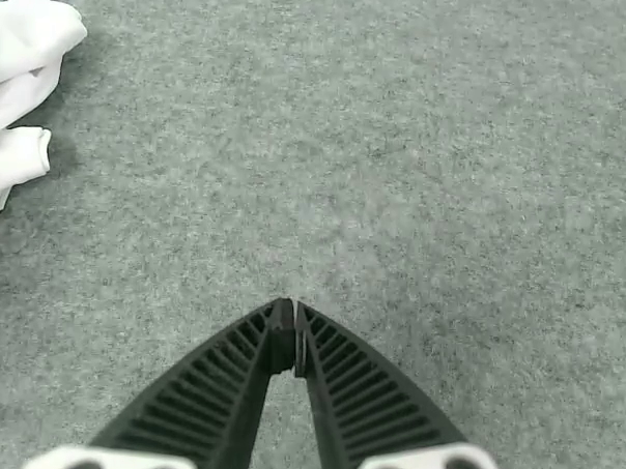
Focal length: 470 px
- Depth estimate for the surface at x=242, y=29, please. Measure in inches. No need to be exact. Tell me briefly.
- It's 14 inches away.
- The surface at x=394, y=119 and the surface at x=191, y=456: which is further from the camera? Tell me briefly.
- That would be the surface at x=394, y=119.
- In this picture, how far from the camera is the surface at x=423, y=74 (inches)? No need to be exact. Tell me briefly.
- The surface at x=423, y=74 sits about 14 inches away.
